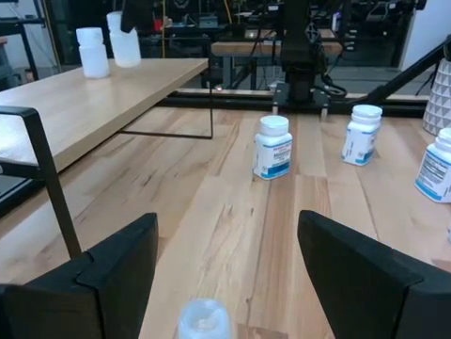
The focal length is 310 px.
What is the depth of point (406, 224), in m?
0.345
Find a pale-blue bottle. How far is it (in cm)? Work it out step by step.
Position in the image: (204, 320)
Edge pixels: (179, 318), (229, 318)
Size in pixels = 229 − 179 = 50 px
True size ≈ 3.1 cm
Distance = focal length × true size ÷ size in pixels = 310 × 3.1 ÷ 50 = 19.2 cm
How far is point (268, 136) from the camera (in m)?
0.423
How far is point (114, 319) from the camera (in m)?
0.068
